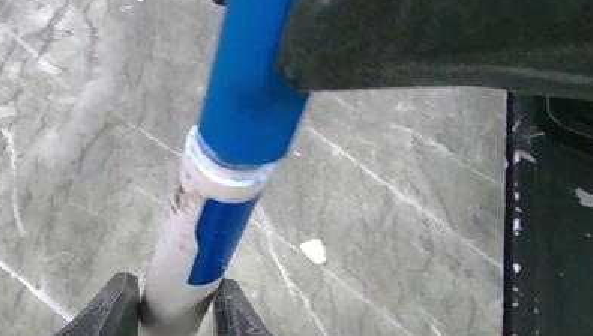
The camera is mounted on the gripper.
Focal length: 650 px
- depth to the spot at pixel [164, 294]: 0.123 metres
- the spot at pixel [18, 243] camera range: 0.201 metres
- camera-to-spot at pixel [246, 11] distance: 0.080 metres
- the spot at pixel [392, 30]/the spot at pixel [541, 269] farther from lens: The spot at pixel [541, 269]
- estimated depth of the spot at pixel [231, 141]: 0.090 metres
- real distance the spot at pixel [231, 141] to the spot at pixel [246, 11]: 0.019 metres
